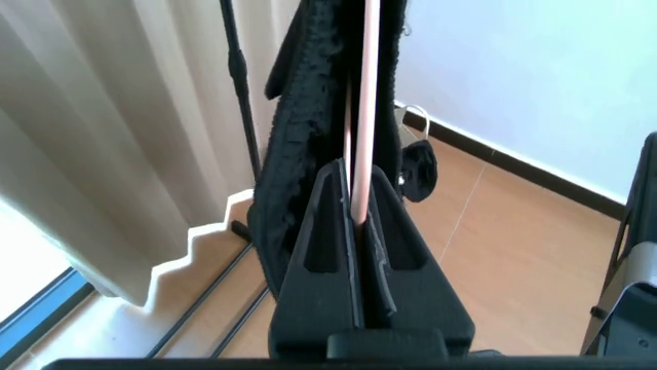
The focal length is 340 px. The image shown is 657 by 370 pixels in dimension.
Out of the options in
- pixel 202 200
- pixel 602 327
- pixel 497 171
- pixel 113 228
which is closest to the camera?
pixel 602 327

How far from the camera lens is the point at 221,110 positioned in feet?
3.192

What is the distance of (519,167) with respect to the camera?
152.7cm

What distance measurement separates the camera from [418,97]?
1699 mm

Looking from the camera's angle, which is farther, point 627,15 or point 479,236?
point 479,236

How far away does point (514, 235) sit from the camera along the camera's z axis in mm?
1352

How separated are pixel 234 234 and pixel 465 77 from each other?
1.212 m

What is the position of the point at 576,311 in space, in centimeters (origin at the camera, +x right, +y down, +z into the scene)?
(86.9, 43.9, 114.3)

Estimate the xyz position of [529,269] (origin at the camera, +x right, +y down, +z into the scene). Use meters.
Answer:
(0.770, 0.320, 1.253)

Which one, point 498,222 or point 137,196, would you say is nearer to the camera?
point 137,196

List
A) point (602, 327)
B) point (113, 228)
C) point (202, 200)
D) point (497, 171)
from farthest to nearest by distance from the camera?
point (497, 171) → point (202, 200) → point (113, 228) → point (602, 327)

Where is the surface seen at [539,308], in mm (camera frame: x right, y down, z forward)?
(745, 431, 1151)

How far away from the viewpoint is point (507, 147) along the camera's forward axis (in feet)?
5.034

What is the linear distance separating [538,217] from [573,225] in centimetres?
13.6

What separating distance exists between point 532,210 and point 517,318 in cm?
52.0

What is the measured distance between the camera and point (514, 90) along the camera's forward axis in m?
1.355

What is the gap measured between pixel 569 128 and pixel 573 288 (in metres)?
0.611

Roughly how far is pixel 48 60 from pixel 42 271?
2.527 ft

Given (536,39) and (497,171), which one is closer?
(536,39)

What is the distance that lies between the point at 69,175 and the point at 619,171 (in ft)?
5.903

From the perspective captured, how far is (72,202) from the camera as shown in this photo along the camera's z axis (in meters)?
0.770

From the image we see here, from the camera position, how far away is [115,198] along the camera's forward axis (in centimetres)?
86.0

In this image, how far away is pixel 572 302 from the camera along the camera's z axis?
1.165 metres
